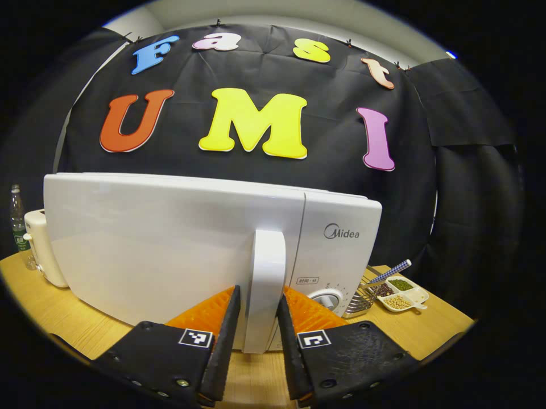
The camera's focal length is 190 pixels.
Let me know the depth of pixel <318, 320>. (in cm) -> 8.2cm, roughly.
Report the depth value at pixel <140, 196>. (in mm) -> About 106mm from the camera.
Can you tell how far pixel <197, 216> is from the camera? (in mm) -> Its depth is about 113mm.
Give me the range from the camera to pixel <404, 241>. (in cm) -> Somewhere near 60.7cm.
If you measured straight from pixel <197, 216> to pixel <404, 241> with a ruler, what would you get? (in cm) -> I get 80.4cm.
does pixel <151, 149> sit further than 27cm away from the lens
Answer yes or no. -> Yes
